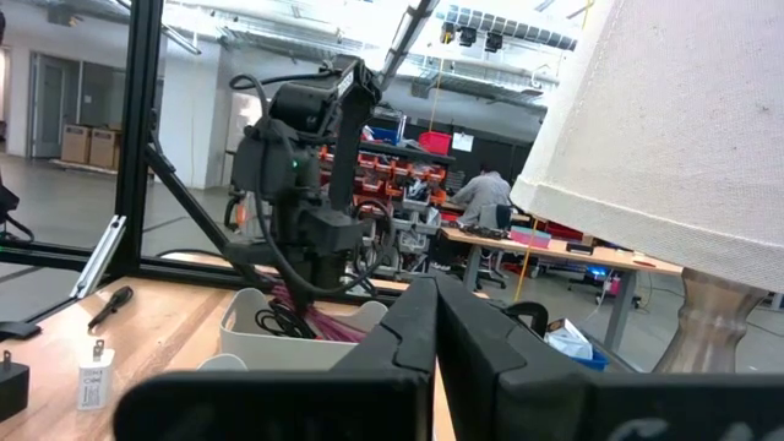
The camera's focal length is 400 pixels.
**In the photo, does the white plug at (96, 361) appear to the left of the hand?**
Yep

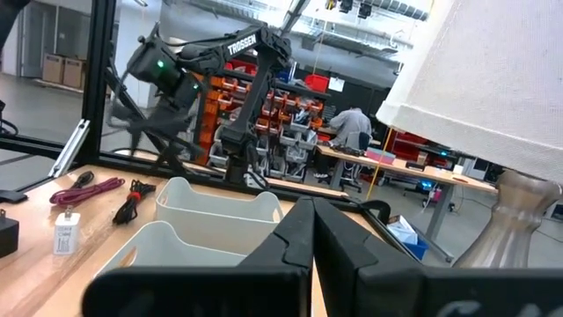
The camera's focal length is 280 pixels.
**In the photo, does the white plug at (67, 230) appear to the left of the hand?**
Yep

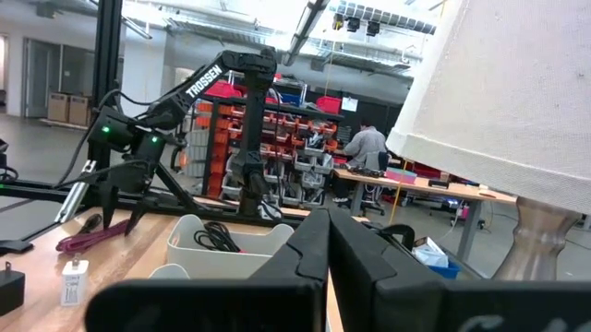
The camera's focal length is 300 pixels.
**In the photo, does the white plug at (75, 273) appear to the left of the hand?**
Yep

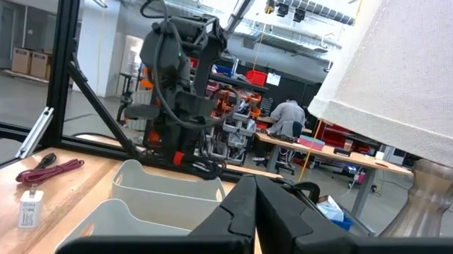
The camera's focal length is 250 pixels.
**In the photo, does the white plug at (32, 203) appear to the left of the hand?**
Yep

